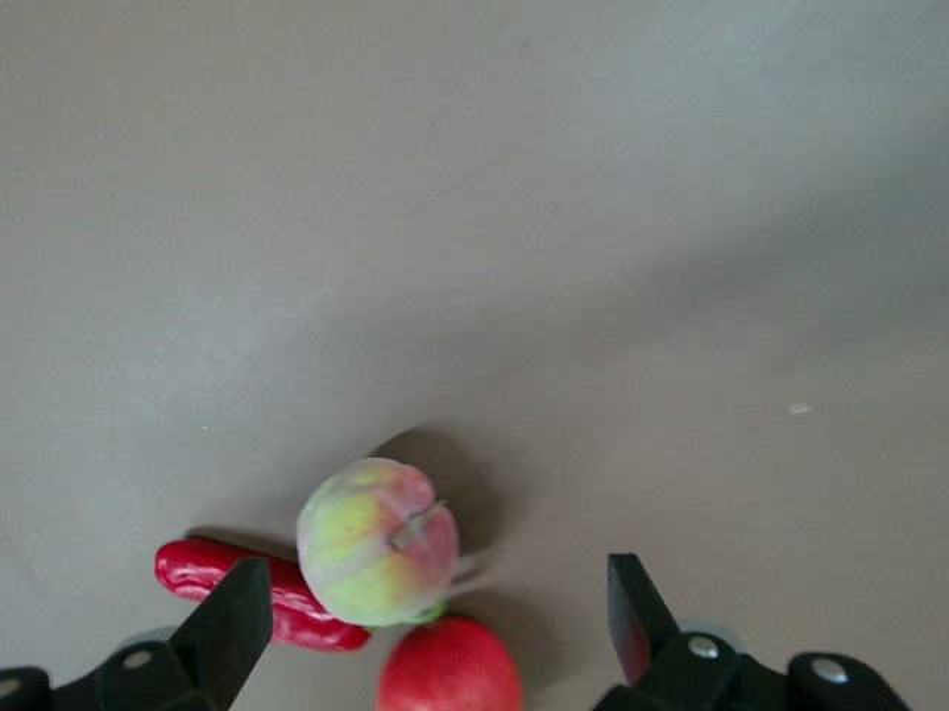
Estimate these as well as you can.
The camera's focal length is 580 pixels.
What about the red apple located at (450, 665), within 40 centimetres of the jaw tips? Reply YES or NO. YES.
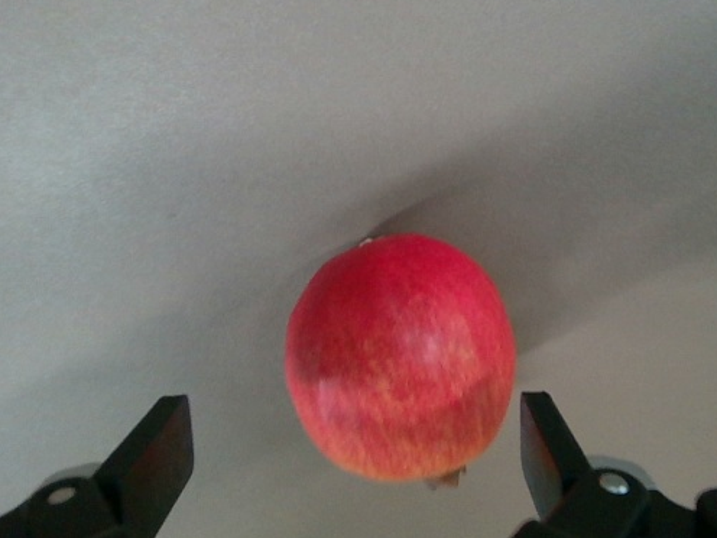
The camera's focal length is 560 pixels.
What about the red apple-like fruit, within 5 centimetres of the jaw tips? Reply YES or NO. YES.
